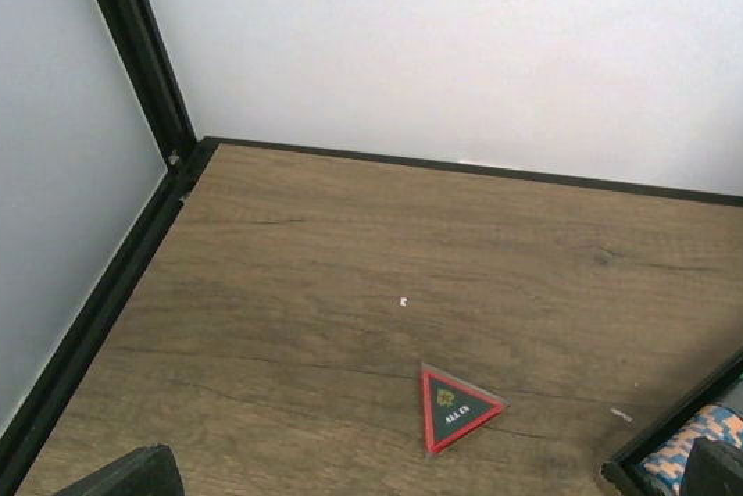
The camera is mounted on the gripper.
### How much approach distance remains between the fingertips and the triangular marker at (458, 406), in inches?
approx. 9.2 inches

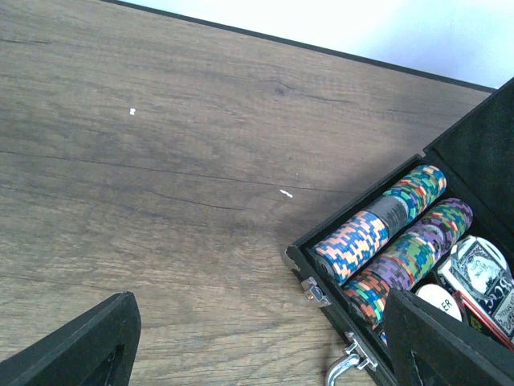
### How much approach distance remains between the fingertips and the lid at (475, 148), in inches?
approx. 9.8 inches

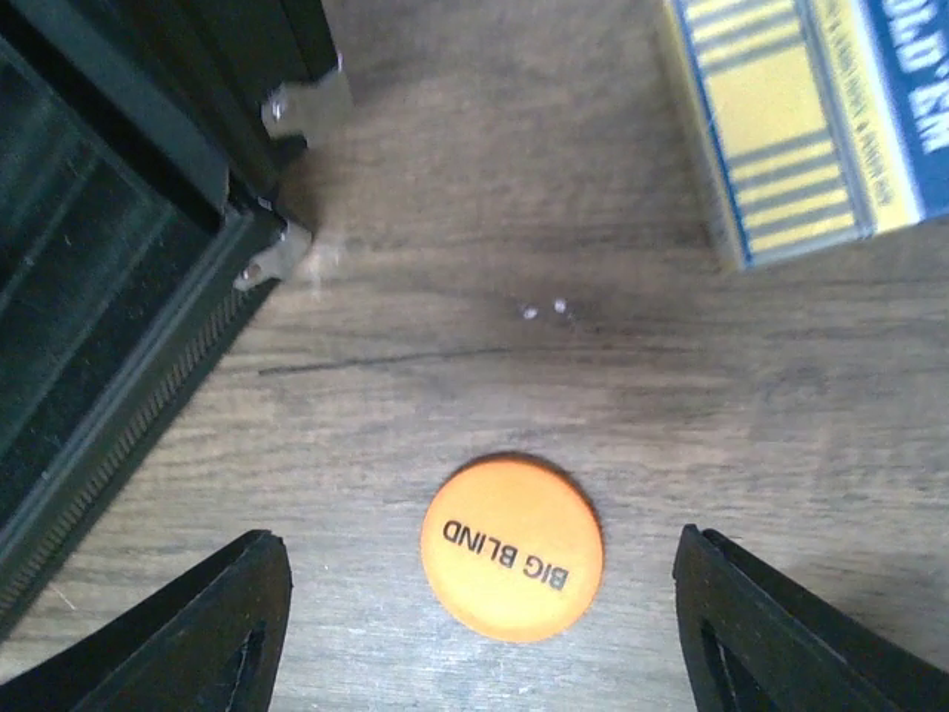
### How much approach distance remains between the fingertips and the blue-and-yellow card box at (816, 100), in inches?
approx. 2.2 inches

